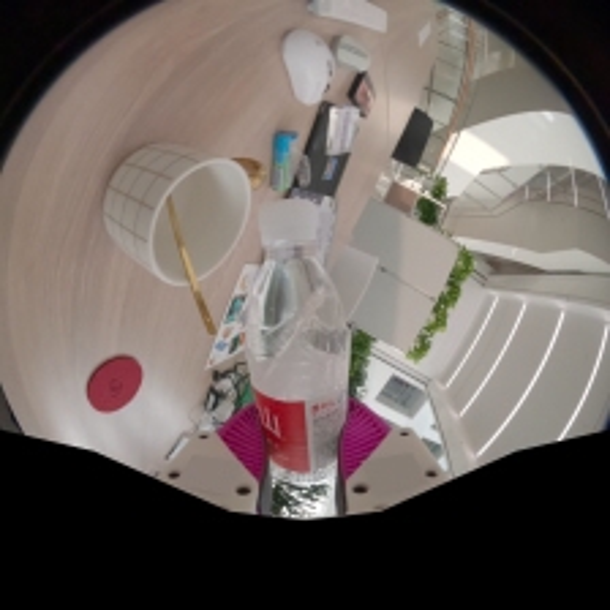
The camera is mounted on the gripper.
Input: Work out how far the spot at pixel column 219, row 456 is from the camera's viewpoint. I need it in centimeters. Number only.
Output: 8.1
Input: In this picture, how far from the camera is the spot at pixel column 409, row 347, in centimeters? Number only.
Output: 279.8
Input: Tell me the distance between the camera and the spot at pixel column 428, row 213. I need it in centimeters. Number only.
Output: 273.3
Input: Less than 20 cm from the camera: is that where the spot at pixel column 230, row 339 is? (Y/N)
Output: N
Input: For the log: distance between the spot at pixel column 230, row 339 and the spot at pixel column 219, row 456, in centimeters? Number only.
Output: 38.5
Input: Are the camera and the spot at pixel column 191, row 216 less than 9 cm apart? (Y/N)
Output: N
